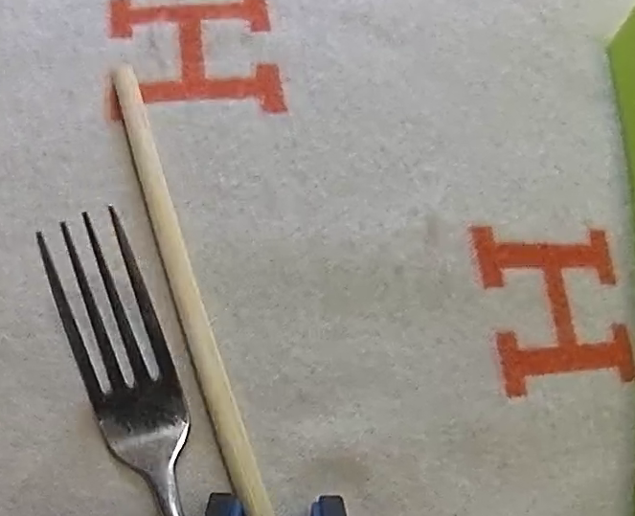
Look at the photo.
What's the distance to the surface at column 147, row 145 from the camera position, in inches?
5.5
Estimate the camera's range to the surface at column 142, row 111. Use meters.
0.143
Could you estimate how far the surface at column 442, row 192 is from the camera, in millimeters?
153
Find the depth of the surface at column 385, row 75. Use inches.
6.4
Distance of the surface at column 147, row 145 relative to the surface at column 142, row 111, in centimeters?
1.1
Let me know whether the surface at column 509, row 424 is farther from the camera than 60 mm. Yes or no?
yes
